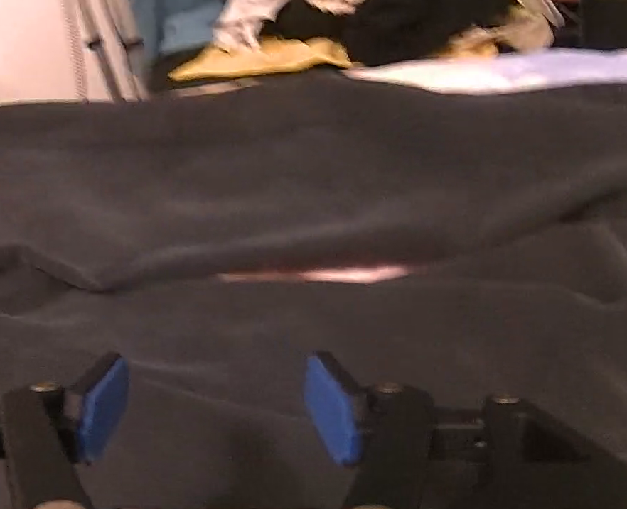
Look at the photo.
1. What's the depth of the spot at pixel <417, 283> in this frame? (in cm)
28.0 centimetres or so.
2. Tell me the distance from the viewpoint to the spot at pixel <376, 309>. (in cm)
It's about 27.2 centimetres away.
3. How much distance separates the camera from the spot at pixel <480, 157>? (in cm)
Estimated at 33.6 centimetres.
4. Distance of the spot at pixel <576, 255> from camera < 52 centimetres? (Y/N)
Y
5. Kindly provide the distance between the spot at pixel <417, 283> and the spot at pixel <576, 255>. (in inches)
They're about 3.7 inches apart.
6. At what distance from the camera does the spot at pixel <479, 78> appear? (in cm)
46.7 centimetres or so.
